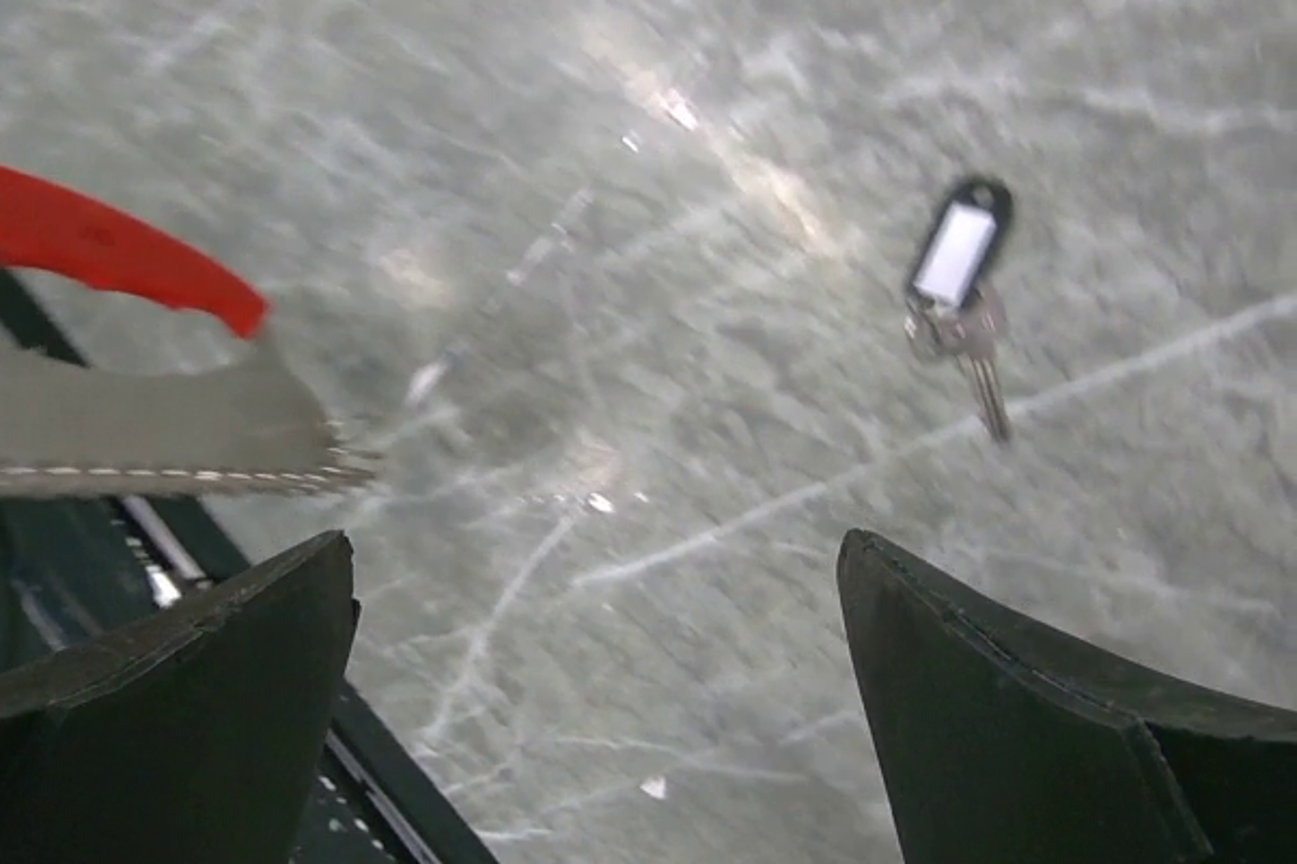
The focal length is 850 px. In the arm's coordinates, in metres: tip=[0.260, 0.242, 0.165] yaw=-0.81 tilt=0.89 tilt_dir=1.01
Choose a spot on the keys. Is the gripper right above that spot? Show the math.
Keys: at (957, 255)
Going straight down, the gripper lands at: (748, 489)
Error right in the picture ≈ 0.069 m
Error up in the picture ≈ 0.077 m
Picture right, in the arm's axes = (cos(yaw), sin(yaw)) = (cos(-0.81), sin(-0.81)) = (0.689, -0.724)
Picture up, in the arm's axes = (-sin(yaw), cos(yaw)) = (0.724, 0.689)
Move = error right × picture right + error up × picture up = 0.069 × (0.689, -0.724) + 0.077 × (0.724, 0.689) = (0.103, 0.003) m
New position = tip + move = (0.260, 0.242) + (0.103, 0.003) = (0.363, 0.245) m
Length of the move = √(0.103² + 0.003²) = 0.103 m
Lined up (within 0.02 m)? 0.103 ≥ 0.02, so no
